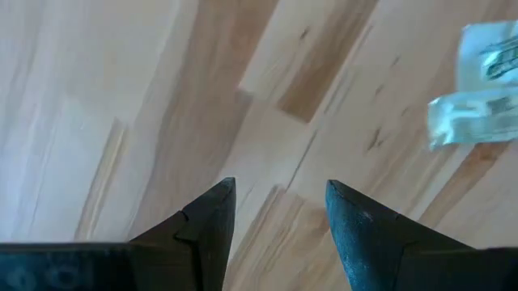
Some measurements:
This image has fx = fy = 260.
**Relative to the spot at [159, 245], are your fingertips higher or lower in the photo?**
higher

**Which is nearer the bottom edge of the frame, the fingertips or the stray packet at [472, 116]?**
the fingertips

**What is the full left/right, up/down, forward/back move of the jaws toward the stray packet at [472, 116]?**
right 102 mm, up 24 mm and forward 38 mm

